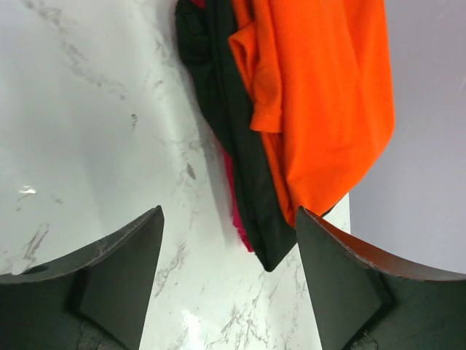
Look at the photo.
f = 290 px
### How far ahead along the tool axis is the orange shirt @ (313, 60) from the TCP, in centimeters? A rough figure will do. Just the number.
9

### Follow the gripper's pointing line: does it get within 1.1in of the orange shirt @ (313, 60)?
No.

